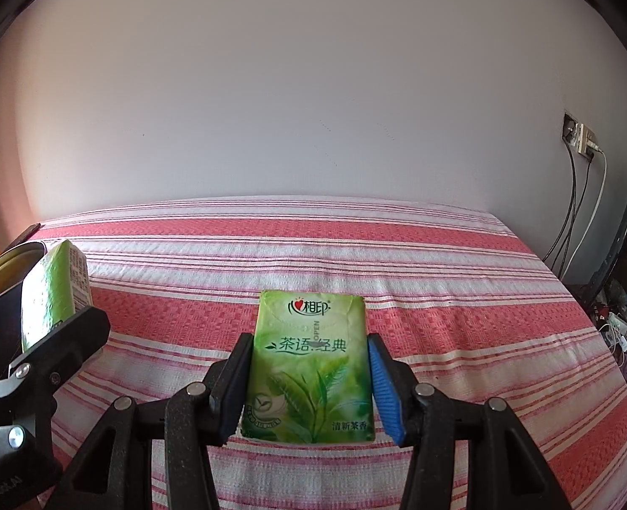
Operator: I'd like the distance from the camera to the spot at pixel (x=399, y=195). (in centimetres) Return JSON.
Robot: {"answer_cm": 44.7}
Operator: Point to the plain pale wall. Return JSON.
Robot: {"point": [306, 108]}
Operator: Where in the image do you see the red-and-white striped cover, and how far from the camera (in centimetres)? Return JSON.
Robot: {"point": [453, 277], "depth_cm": 25.7}
